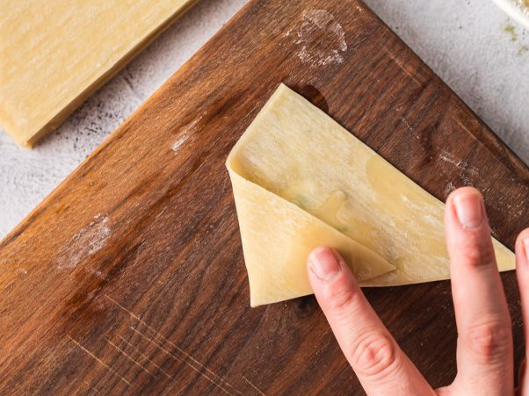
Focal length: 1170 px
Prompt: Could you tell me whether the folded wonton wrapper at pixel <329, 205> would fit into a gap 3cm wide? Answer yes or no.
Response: no

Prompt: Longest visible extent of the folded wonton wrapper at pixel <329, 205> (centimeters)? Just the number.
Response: 10.7

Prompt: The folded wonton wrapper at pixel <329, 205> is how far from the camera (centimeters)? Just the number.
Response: 41.4

